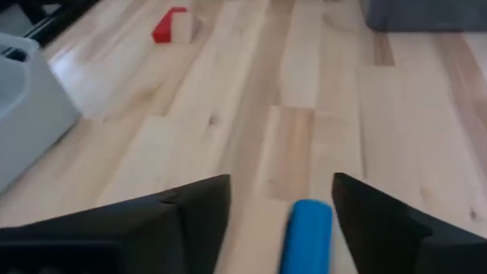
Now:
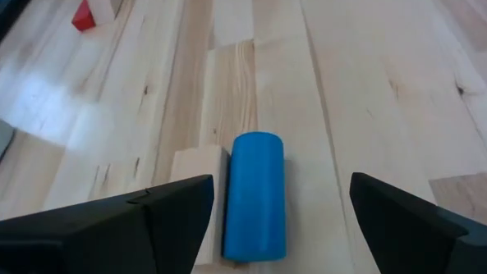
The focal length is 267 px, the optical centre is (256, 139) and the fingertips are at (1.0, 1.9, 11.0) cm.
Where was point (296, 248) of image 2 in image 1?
out of view
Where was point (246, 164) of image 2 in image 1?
[303, 232]
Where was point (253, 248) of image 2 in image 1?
out of view
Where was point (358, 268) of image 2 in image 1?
out of view
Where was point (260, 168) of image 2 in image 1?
[315, 235]
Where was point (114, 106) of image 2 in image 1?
[179, 125]
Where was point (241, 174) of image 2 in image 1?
[298, 241]
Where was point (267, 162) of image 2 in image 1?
[321, 231]
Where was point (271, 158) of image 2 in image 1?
[323, 229]
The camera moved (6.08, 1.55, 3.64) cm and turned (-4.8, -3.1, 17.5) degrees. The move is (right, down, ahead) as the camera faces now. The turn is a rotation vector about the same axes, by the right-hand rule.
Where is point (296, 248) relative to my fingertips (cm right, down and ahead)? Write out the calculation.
In image 1: out of view, so can't triangulate
Estimated depth: about 13.7 cm
Right of the camera = (x - centre x) * depth / focal length = (296 - 256) * 13.7 / 267 = 2.1 cm
Down from the camera = (y - centre y) * depth / focal length = (248 - 139) * 13.7 / 267 = 5.6 cm
From the fingertips = (right, down, depth) - fingertips = (2.1, 5.6, 13.7) - (1.0, 1.9, 11.0) = (1.1, 3.7, 2.7) cm
Between the fingers? no
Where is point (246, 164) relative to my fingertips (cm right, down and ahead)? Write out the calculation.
In image 1: (303, 232)
Lens distortion: small
Without the rotation = (303, 232) rotated by (4.8, 3.1, -17.5) degrees = (339, 189)
Disparity in x = 339 - 246 = 93 px
Pixels from centre = 339 - 256 = 83 px
Depth = (focal length * move right - pixels from centre * move ahead) / disparity = (267 * 6.08 - 83 * 3.64) / 93 = (1623.36 - 302.12) / 93 = 1321.24 / 93 = 14.2 cm
Right of the camera = (x - centre x) * depth / focal length = (246 - 256) * 14.2 / 267 = -0.5 cm
Down from the camera = (y - centre y) * depth / focal length = (164 - 139) * 14.2 / 267 = 1.3 cm
From the fingertips = (right, down, depth) - fingertips = (-0.5, 1.3, 14.2) - (1.0, 1.9, 11.0) = (-1.5, -0.6, 3.2) cm
Between the fingers? no
